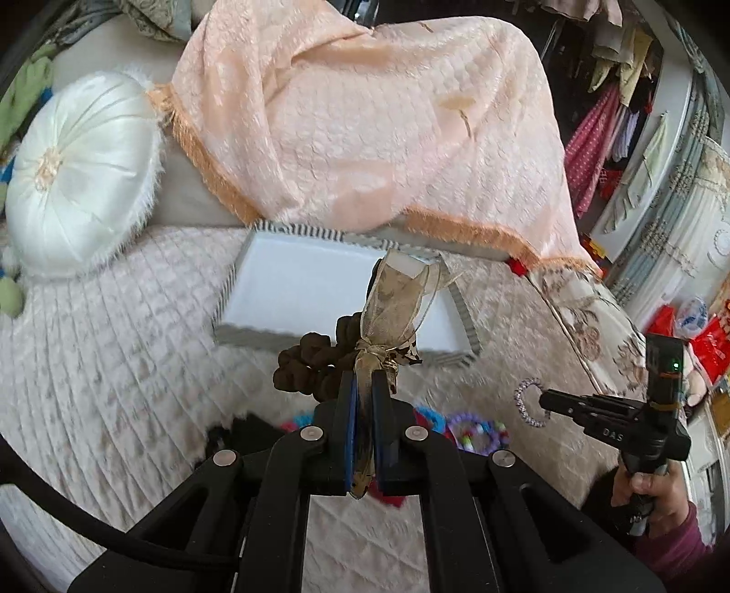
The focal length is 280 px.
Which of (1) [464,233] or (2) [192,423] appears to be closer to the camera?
(2) [192,423]

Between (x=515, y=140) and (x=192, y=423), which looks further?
(x=515, y=140)

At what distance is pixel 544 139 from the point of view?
536mm

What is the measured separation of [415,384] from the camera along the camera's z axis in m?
0.327

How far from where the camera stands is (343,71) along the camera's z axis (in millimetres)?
397

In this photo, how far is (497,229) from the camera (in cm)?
54.0

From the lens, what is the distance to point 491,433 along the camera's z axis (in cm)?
28.5

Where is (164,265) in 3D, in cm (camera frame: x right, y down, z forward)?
(-31.3, -6.3, 35.1)

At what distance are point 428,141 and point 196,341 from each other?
48.4 cm

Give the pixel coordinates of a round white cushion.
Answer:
(78, 174)

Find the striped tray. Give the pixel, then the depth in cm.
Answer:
(256,340), 28.9 cm

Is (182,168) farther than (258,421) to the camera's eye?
Yes

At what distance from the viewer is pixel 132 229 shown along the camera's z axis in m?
0.308

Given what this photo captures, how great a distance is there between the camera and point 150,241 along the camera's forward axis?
382mm

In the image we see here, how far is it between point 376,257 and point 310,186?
17.2 cm

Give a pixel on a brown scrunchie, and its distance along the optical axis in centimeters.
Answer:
[316,351], 16.2 centimeters

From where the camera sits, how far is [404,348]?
0.136 meters

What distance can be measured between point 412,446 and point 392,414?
17 mm

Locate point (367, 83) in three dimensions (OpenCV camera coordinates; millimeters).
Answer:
(3, -425, 410)

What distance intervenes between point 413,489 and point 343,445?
0.024 m
